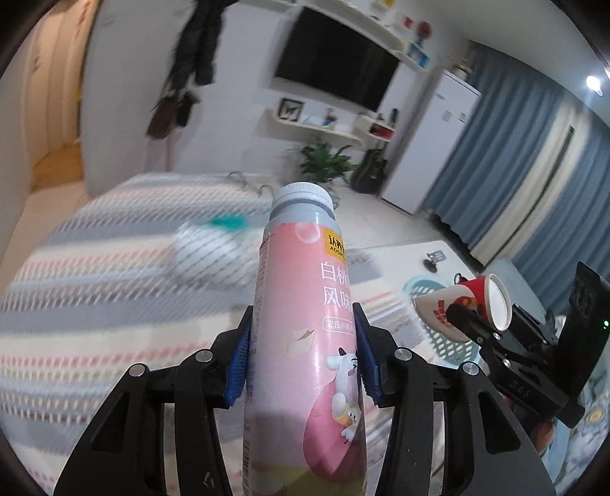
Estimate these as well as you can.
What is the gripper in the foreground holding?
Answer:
A pink bottle
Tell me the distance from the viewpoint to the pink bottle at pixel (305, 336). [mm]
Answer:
83 millimetres
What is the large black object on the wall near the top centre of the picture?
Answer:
It is a flat-screen television.
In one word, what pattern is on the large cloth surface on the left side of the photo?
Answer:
Striped
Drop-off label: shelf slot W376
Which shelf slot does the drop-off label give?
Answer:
W376
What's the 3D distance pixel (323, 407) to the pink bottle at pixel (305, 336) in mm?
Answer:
28 millimetres
